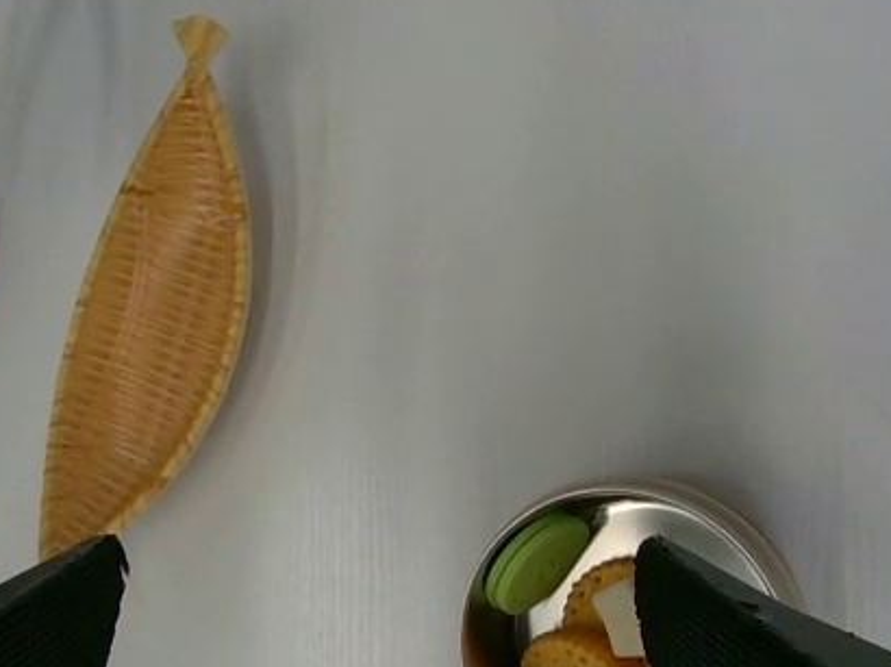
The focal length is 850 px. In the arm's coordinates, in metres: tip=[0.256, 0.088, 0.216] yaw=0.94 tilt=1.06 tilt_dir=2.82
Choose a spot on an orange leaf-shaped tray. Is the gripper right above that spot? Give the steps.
Orange leaf-shaped tray: at (164, 294)
Spot straight below the gripper: (622, 534)
Error right in the picture ≈ -0.232 m
Error up in the picture ≈ 0.119 m
Picture right, in the arm's axes = (cos(yaw), sin(yaw)) = (cos(0.94), sin(0.94)) = (0.590, 0.808)
Picture up, in the arm's axes = (-sin(yaw), cos(yaw)) = (-0.808, 0.590)
Move = error right × picture right + error up × picture up = -0.232 × (0.590, 0.808) + 0.119 × (-0.808, 0.590) = (-0.233, -0.117) m
New position = tip + move = (0.256, 0.088) + (-0.233, -0.117) = (0.023, -0.029) m
Length of the move = √((-0.233)² + (-0.117)²) = 0.261 m
Lined up (within 0.02 m)? 0.261 ≥ 0.02, so no
